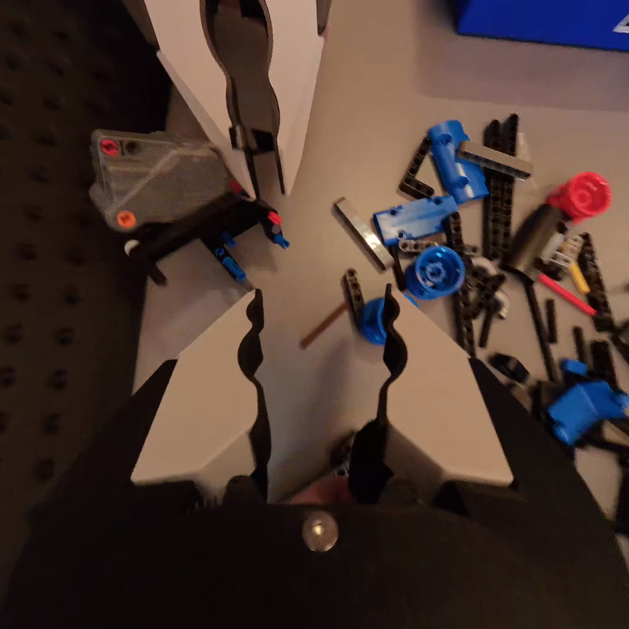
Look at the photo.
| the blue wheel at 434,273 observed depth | 19.1 centimeters. |
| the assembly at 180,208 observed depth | 12.9 centimeters. |
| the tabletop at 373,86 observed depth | 21.9 centimeters. |
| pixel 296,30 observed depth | 12.2 centimeters. |
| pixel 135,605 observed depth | 4.2 centimeters. |
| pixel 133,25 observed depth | 19.2 centimeters. |
